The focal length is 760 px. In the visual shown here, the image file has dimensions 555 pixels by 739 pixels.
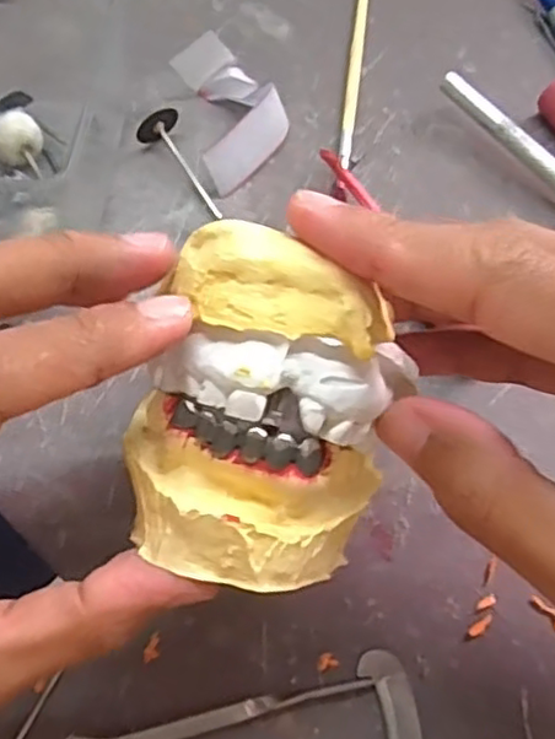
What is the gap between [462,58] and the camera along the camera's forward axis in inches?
12.87

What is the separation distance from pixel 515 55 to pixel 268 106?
0.116 meters

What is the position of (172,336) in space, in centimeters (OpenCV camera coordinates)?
(-2.2, -0.6, 15.3)

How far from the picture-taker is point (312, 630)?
0.220 metres

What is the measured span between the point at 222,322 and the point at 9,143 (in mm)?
159

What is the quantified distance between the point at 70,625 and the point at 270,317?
0.079m

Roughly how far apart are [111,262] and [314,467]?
0.204ft

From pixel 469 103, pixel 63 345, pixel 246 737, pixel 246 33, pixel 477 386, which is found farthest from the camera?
pixel 246 33

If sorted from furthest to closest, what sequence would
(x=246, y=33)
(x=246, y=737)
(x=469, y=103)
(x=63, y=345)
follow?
(x=246, y=33)
(x=469, y=103)
(x=246, y=737)
(x=63, y=345)

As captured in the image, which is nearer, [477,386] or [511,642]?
[511,642]

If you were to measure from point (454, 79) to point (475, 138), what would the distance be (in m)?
0.023

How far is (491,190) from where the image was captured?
296 mm

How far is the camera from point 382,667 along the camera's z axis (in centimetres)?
21.5

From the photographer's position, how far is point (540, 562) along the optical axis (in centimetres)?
15.0

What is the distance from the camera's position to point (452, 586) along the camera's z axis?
228mm

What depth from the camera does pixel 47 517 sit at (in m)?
0.229

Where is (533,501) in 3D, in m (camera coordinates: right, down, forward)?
(0.051, 0.027, 0.153)

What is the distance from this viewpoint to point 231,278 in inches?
6.29

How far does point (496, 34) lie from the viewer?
1.098 ft

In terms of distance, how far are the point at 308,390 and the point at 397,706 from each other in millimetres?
107

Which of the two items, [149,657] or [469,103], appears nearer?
[149,657]

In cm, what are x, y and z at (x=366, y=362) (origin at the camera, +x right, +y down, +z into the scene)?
(1.9, -0.1, 16.3)

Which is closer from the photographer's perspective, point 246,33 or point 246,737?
point 246,737
